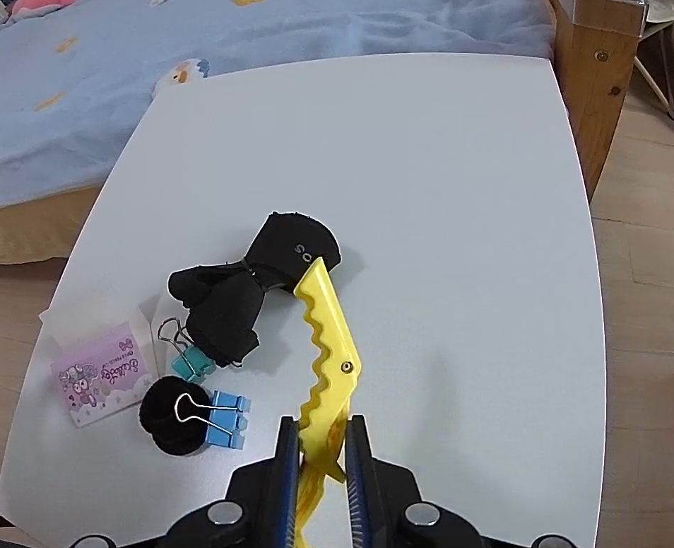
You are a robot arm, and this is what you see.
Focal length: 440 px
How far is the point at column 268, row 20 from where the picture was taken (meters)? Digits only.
0.489
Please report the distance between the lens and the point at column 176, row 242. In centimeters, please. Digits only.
25.9
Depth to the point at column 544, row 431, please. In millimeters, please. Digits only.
161
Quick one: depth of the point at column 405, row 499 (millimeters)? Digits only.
80
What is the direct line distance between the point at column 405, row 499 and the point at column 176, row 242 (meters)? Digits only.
0.222
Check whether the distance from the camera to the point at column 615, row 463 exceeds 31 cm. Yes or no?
yes
